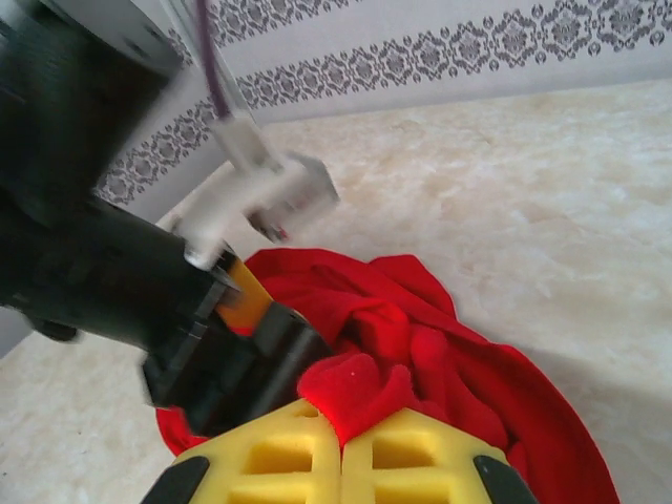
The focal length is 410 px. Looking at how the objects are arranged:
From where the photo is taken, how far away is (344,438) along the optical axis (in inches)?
2.71

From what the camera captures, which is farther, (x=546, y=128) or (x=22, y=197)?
(x=546, y=128)

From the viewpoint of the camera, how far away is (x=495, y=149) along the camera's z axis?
1.605 ft

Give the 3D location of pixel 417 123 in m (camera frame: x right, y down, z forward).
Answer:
(0.122, -0.200, 0.618)

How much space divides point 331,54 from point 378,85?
9.7cm

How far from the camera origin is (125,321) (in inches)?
6.80

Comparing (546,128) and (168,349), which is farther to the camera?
(546,128)

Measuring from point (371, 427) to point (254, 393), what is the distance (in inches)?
4.62

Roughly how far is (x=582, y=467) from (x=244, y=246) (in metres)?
0.436

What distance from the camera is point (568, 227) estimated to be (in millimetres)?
359

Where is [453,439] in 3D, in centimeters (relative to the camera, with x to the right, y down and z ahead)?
(2.0, 3.1, 6.9)

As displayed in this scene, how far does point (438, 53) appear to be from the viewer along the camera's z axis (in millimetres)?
593

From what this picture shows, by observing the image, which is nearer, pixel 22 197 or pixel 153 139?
pixel 22 197

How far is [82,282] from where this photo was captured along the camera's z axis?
0.158 m

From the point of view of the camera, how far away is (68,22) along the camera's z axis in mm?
106

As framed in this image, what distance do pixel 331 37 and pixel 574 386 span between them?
2.038 ft

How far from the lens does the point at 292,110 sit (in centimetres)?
82.7

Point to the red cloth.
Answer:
(352, 386)
